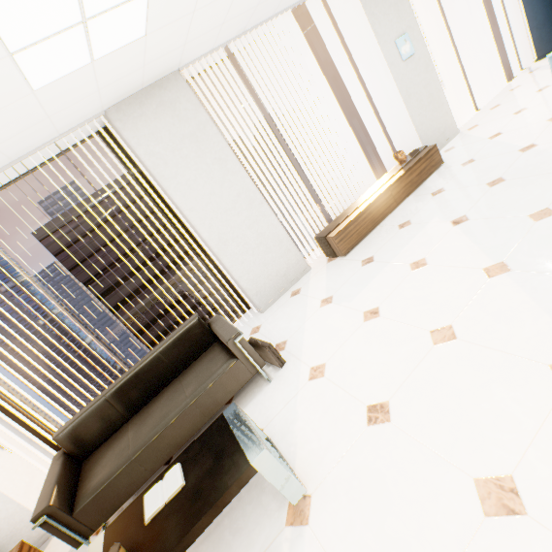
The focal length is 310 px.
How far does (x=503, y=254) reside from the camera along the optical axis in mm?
2526

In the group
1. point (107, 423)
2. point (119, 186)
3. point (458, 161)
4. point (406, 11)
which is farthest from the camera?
point (119, 186)

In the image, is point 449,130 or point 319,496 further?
point 449,130

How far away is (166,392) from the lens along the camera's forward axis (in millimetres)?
3060

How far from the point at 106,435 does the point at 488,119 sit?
719cm

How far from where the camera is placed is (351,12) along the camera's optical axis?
187 inches

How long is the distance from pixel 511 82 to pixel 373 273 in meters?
6.12

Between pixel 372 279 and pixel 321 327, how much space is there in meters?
0.78

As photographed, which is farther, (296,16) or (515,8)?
(515,8)

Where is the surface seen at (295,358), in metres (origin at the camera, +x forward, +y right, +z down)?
(3.06, 0.19, 0.82)

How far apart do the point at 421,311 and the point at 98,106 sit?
12.1ft

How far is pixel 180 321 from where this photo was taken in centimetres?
5972

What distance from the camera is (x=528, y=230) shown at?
2586 millimetres

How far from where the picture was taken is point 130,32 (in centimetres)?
243

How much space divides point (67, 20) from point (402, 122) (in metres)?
4.98

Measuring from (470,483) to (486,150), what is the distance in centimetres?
451

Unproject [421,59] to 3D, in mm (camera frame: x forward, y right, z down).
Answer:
(5172, 2444, -3626)

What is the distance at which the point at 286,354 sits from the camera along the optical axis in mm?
3204

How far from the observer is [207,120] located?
3826 millimetres

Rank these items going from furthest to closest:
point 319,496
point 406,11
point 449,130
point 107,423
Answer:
point 449,130
point 406,11
point 107,423
point 319,496

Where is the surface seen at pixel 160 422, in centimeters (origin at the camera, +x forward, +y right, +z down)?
(268, -99, 126)

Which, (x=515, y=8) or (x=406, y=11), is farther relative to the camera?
(x=515, y=8)

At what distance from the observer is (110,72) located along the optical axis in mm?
2757
